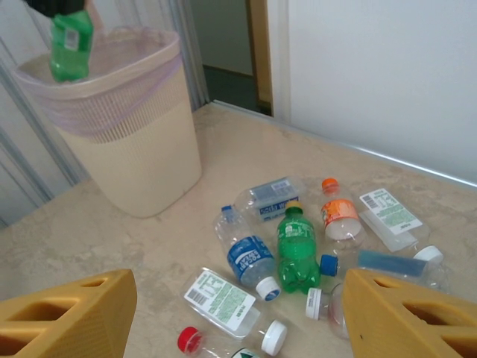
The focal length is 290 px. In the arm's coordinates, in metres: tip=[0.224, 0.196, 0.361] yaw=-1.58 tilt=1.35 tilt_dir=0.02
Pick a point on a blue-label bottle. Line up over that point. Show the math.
Blue-label bottle: pixel (250, 261)
Spot straight below the gripper: below the picture
Error right in the picture ≈ -0.021 m
Error up in the picture ≈ 0.202 m
Picture right, in the arm's axes = (cos(yaw), sin(yaw)) = (cos(-1.58), sin(-1.58)) = (-0.009, -1.000)
Picture up, in the arm's axes = (-sin(yaw), cos(yaw)) = (1.000, -0.009)
Move = error right × picture right + error up × picture up = -0.021 × (-0.009, -1.000) + 0.202 × (1.000, -0.009) = (0.202, 0.019) m
Goal = tip + move = (0.224, 0.196) + (0.202, 0.019) = (0.426, 0.215) m
Length of the move = √(0.202² + 0.019²) = 0.203 m
Lined up before the move (within 0.02 m)? 0.203 ≥ 0.02, so no
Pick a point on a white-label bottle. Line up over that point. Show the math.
White-label bottle: pixel (217, 294)
Spot straight below the gripper: below the picture
Error right in the picture ≈ -0.071 m
Error up in the picture ≈ 0.163 m
Picture right, in the arm's axes = (cos(yaw), sin(yaw)) = (cos(-1.58), sin(-1.58)) = (-0.009, -1.000)
Picture up, in the arm's axes = (-sin(yaw), cos(yaw)) = (1.000, -0.009)
Move = error right × picture right + error up × picture up = -0.071 × (-0.009, -1.000) + 0.163 × (1.000, -0.009) = (0.164, 0.070) m
Goal = tip + move = (0.224, 0.196) + (0.164, 0.070) = (0.388, 0.266) m
Length of the move = √(0.164² + 0.070²) = 0.178 m
Lined up before the move (within 0.02 m)? 0.178 ≥ 0.02, so no
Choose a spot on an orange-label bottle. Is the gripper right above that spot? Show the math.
Orange-label bottle: pixel (340, 212)
Spot straight below the gripper: below the picture
Error right in the picture ≈ 0.129 m
Error up in the picture ≈ 0.280 m
Picture right, in the arm's axes = (cos(yaw), sin(yaw)) = (cos(-1.58), sin(-1.58)) = (-0.009, -1.000)
Picture up, in the arm's axes = (-sin(yaw), cos(yaw)) = (1.000, -0.009)
Move = error right × picture right + error up × picture up = 0.129 × (-0.009, -1.000) + 0.280 × (1.000, -0.009) = (0.279, -0.132) m
Goal = tip + move = (0.224, 0.196) + (0.279, -0.132) = (0.503, 0.064) m
Length of the move = √(0.279² + (-0.132)²) = 0.309 m
Lined up (within 0.02 m)? 0.309 ≥ 0.02, so no
